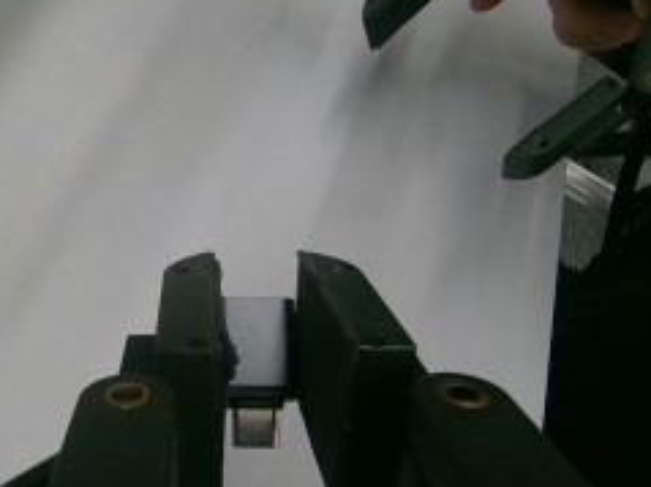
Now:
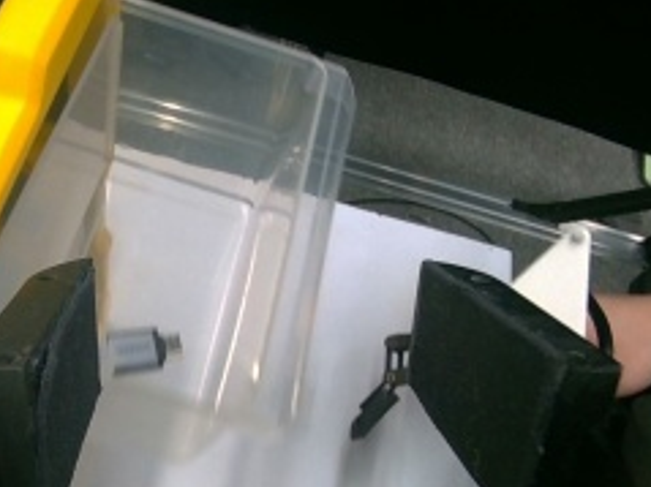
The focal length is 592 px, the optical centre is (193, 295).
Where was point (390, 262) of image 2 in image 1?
out of view
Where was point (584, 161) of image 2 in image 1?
hidden
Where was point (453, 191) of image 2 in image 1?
hidden
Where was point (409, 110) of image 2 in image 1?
hidden
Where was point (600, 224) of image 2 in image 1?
[588, 172]
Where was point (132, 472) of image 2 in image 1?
out of view
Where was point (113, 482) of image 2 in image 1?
out of view
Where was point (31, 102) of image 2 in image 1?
out of view
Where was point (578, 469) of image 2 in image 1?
on the gripper
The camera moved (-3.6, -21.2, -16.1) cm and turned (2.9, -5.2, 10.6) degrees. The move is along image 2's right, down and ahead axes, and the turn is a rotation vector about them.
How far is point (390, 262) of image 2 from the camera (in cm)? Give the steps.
Match in image 1: out of view, so can't triangulate
Depth ~ 50.6 cm
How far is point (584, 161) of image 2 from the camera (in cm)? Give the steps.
Match in image 1: hidden, so can't triangulate
Depth ~ 147.3 cm
